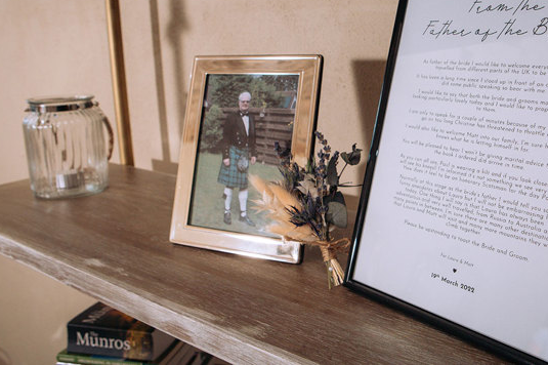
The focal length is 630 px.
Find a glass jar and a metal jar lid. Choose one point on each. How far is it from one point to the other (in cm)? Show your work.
Glass jar: pixel (67, 146), depth ~ 91.7 cm
Metal jar lid: pixel (60, 104), depth ~ 89.2 cm
Offset in the image plane ~ 6.0 cm
Depth offset = 91.7 - 89.2 = 2.5 cm
Straight-line distance = sqrt(offset in the image plane**2 + depth offset**2) = sqrt(6.0**2 + 2.5**2) = 6.5 cm
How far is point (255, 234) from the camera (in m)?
0.702
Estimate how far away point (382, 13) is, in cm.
78.6
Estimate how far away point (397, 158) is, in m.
0.602
